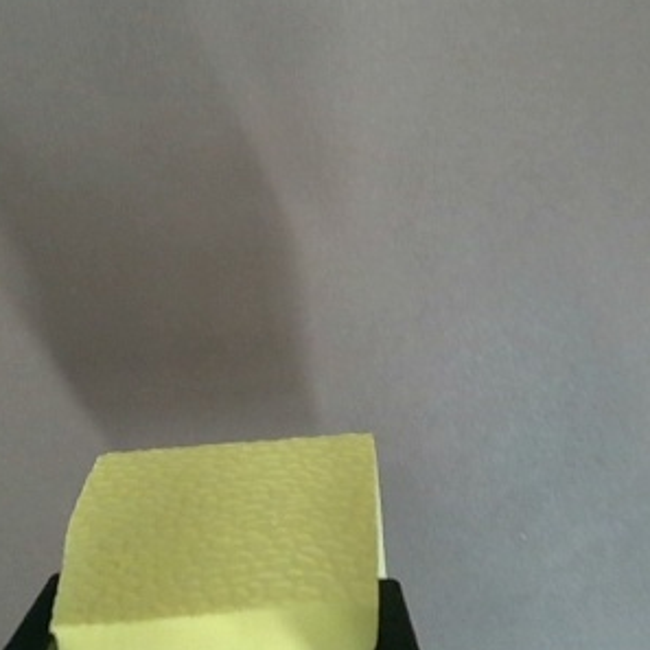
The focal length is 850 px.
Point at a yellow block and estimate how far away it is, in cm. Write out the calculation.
Position in the image: (217, 578)
Edges: (57, 641), (373, 641)
Apparent size = 373 − 57 = 316 px
Actual size ≈ 4.9 cm
Distance from the camera = focal length × actual size ÷ apparent size = 850 × 4.9 ÷ 316 = 13.2 cm
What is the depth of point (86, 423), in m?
0.257
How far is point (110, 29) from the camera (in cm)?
21.6
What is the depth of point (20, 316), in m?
0.246
